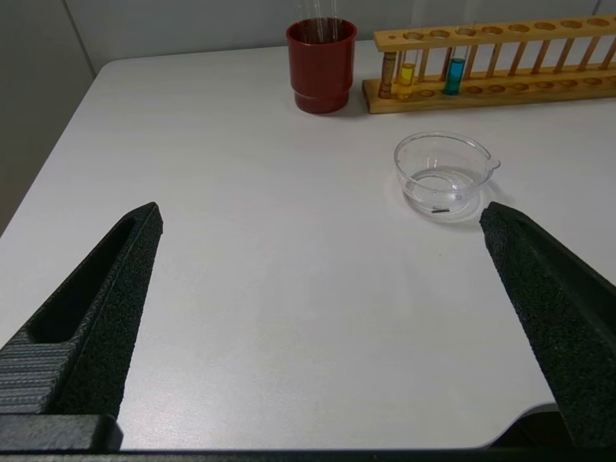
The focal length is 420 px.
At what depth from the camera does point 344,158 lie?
0.446 m

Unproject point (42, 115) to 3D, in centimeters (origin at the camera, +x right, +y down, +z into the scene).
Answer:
(-48.9, -21.3, 73.3)

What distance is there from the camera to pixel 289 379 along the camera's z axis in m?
0.287

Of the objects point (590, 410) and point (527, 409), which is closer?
point (590, 410)

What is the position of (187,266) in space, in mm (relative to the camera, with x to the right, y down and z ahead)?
(-105, 31, 357)

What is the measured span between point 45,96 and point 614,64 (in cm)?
86.4

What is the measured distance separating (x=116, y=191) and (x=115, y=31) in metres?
0.356

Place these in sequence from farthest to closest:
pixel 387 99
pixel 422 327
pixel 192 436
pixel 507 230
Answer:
pixel 387 99
pixel 422 327
pixel 192 436
pixel 507 230

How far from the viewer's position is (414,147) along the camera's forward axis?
44.6 centimetres

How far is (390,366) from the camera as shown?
0.957 ft

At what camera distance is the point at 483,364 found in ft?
0.951

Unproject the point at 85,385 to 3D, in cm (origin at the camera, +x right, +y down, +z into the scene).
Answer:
(-4.1, 2.8, 7.4)

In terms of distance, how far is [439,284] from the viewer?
13.22 inches

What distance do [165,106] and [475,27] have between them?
0.382 m

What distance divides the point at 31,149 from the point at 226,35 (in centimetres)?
46.7

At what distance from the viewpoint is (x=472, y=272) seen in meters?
0.344

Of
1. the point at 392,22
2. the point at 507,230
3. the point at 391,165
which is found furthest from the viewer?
the point at 392,22

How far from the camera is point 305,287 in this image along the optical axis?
1.111 ft

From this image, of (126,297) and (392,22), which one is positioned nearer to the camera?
(126,297)

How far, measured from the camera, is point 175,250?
14.51 inches

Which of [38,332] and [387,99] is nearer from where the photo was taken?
[38,332]

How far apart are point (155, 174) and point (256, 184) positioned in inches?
4.54

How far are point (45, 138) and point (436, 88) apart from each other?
712 millimetres
